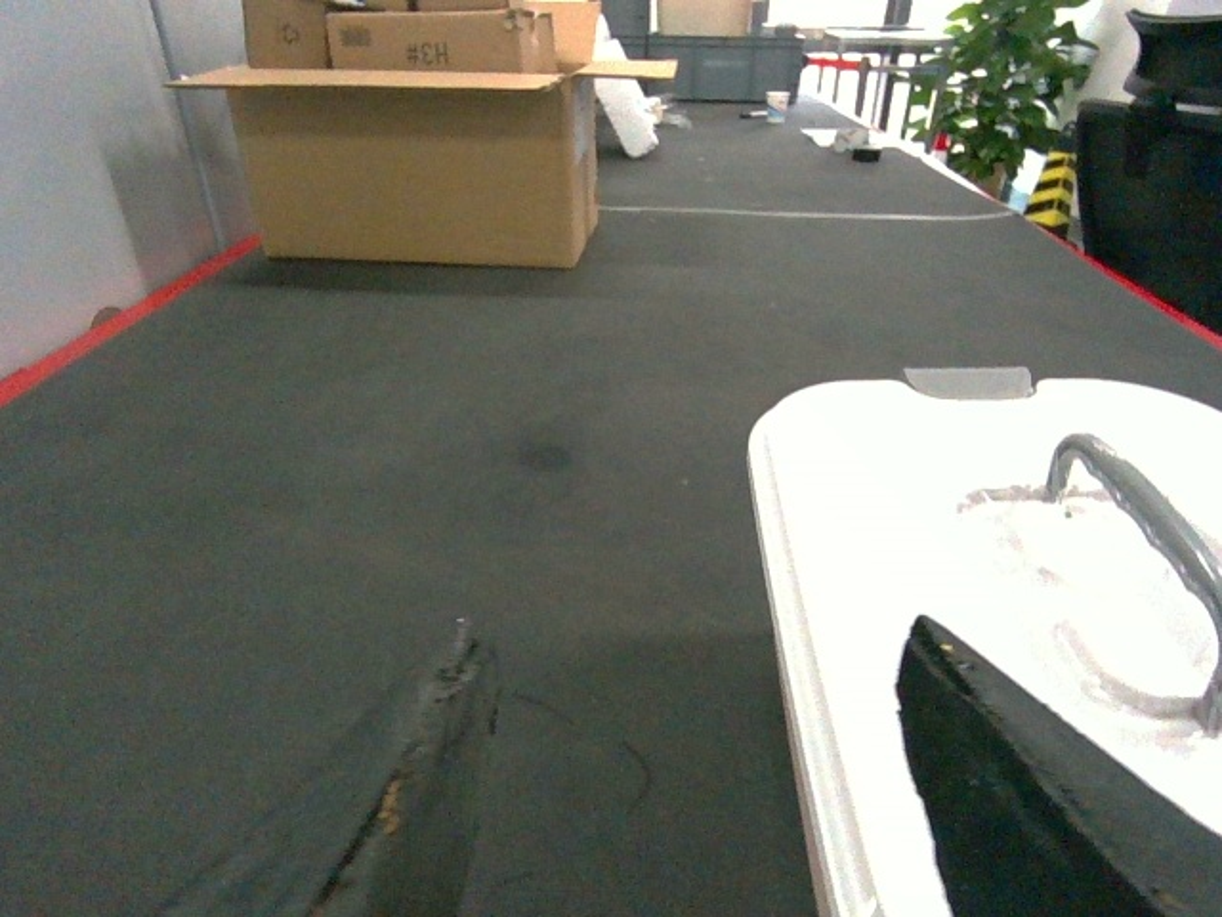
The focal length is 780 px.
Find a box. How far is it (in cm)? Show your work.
Location: (493, 39)
Edge pixels: (329, 41), (552, 41)
Size in pixels = 552 − 329 = 223 px
True size ≈ 30.0 cm
Distance from the camera = focal length × true size / size in pixels = 780 × 30.0 / 223 = 104.9 cm
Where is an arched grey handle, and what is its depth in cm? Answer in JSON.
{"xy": [1173, 535], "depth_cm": 24.1}
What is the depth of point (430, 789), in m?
0.077
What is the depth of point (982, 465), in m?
0.345
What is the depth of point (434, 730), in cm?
7.9
